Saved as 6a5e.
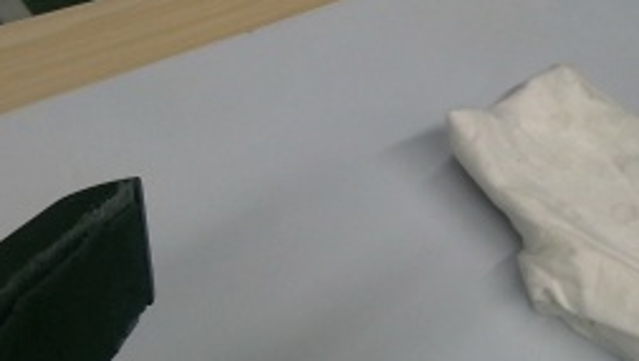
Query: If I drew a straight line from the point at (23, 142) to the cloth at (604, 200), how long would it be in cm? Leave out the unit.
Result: 30.1
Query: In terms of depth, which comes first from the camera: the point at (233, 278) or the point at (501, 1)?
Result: point at (233, 278)
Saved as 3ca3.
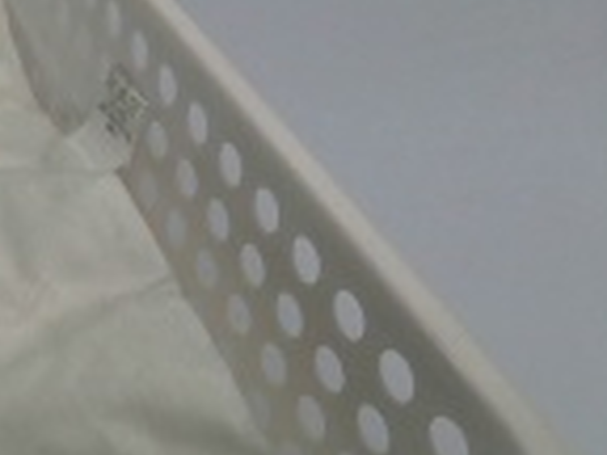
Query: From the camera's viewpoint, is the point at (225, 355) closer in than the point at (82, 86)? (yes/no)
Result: Yes.
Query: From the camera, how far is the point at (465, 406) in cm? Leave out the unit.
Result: 14.0
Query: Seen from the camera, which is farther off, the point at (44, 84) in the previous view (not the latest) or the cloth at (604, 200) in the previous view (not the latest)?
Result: point at (44, 84) in the previous view (not the latest)
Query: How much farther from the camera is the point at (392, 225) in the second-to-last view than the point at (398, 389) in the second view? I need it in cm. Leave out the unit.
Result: 11.6
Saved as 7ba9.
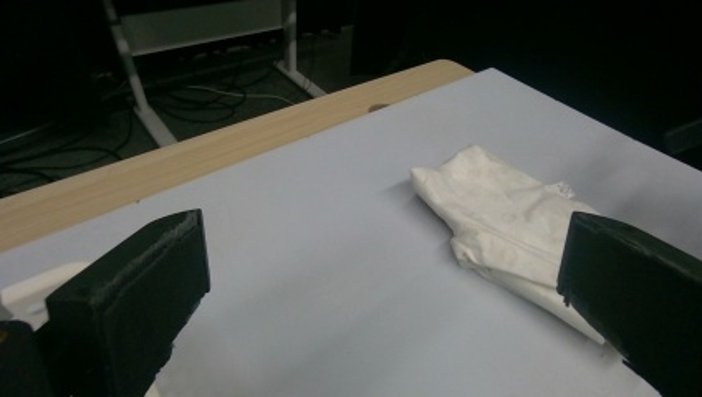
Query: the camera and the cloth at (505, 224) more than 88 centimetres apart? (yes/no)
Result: No.
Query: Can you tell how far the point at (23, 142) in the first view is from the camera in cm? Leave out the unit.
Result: 28.3
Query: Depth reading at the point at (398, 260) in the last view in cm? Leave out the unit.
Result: 33.2
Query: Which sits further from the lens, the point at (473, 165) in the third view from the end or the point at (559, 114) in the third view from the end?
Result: point at (559, 114) in the third view from the end
